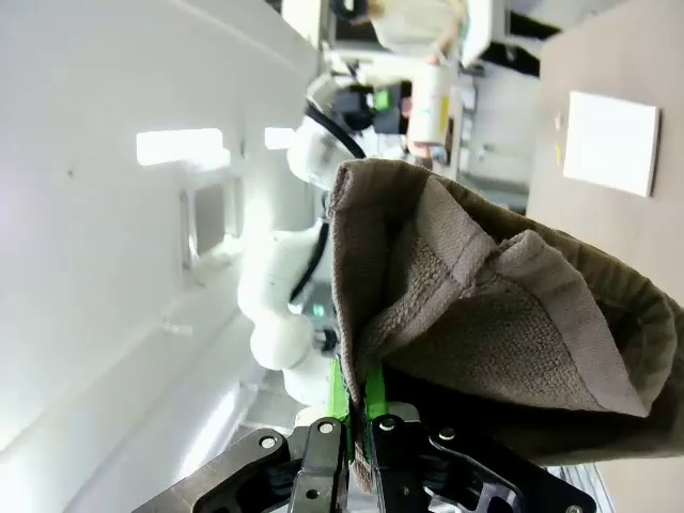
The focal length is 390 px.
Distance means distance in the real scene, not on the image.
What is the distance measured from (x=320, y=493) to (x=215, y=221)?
2979 mm

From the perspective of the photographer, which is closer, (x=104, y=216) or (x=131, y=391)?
(x=104, y=216)

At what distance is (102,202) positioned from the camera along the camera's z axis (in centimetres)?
170.3

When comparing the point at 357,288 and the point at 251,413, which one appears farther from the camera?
the point at 251,413

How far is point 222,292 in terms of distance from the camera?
305.7cm

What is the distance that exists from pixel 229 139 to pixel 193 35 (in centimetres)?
92.4

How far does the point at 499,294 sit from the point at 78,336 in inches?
78.80

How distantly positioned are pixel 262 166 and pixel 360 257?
3.70 meters

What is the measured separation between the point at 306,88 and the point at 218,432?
4063 mm

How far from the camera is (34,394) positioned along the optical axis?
4.161 feet

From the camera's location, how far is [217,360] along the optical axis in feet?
9.87

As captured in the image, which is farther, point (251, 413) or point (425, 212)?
point (251, 413)

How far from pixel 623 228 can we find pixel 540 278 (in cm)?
43.7

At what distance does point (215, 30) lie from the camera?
2.46 metres

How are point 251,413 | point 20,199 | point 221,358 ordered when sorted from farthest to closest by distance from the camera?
point 251,413 → point 221,358 → point 20,199

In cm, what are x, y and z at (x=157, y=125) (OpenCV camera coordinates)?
(-109.7, -82.0, 206.6)

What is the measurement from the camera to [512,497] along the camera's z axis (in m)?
0.07

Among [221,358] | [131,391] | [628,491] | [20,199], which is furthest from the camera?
[221,358]

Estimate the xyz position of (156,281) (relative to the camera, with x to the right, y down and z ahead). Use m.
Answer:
(-1.129, 0.114, 2.215)

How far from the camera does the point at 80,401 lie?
1556 mm

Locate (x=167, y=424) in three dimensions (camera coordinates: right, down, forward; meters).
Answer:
(-1.168, 1.086, 2.298)

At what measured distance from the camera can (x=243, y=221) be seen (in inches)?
131.32

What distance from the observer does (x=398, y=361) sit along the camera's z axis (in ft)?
0.43
